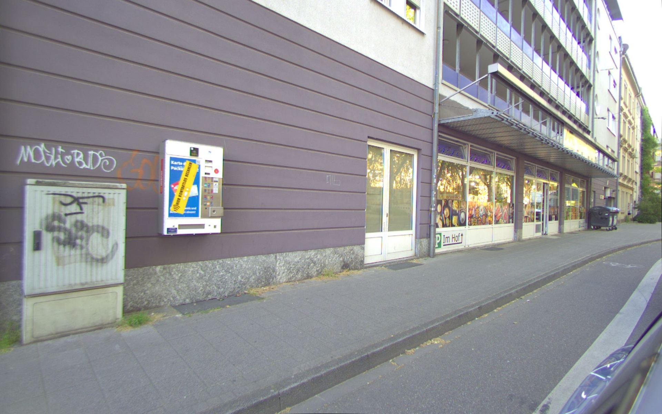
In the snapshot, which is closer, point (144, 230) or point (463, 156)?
point (144, 230)

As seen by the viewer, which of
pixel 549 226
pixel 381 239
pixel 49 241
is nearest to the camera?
pixel 49 241

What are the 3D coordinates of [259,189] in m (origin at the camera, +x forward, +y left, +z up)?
(4.90, 0.97, 0.18)

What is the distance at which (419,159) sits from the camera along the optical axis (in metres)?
7.98

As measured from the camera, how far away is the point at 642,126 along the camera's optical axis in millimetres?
40951

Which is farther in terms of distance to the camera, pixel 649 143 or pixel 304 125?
pixel 649 143

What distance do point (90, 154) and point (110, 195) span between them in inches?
21.3

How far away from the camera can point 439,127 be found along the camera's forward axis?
27.1ft

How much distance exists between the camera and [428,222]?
8109mm

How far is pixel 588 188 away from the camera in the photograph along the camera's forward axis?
21.4 metres

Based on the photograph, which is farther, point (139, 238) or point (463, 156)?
point (463, 156)

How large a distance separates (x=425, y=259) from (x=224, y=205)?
504 centimetres

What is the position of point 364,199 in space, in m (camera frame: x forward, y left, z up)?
(6.53, -0.73, 0.06)

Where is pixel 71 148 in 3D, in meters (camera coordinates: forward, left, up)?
(3.41, 2.54, 0.52)

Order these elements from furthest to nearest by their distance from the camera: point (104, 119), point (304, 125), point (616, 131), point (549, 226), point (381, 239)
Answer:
point (616, 131), point (549, 226), point (381, 239), point (304, 125), point (104, 119)

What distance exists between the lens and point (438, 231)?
8.70 meters

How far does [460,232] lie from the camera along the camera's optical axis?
9507 millimetres

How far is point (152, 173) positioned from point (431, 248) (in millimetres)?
6322

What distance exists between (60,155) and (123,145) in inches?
22.5

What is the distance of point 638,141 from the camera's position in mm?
38931

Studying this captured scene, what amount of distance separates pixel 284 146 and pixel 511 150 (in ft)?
31.5

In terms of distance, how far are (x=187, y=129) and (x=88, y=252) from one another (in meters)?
1.73

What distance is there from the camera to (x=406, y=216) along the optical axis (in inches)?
307
